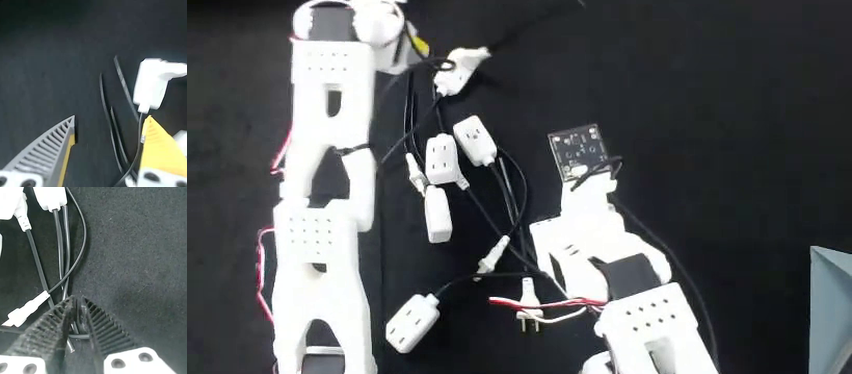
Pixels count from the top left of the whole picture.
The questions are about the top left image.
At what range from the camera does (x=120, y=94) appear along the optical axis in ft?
0.67

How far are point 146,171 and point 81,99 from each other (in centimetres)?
13.7

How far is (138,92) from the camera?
20.2 cm

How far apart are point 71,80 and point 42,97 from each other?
0.04 meters

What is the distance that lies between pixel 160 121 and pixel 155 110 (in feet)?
0.04

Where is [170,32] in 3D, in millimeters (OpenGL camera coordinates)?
(87, 69, -204)

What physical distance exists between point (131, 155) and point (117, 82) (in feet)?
0.27

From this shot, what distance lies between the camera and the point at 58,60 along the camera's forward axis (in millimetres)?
210

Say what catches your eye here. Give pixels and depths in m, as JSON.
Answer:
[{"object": "white angled plug", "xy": [152, 88], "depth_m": 0.196}]

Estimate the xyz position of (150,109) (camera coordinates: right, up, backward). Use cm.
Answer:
(6.3, -1.8, -20.1)

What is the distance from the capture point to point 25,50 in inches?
8.50

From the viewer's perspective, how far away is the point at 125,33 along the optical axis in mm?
206

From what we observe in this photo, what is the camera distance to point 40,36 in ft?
0.71

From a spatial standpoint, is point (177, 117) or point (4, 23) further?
point (4, 23)

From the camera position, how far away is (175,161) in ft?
0.27

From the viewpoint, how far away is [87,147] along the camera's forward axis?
202mm
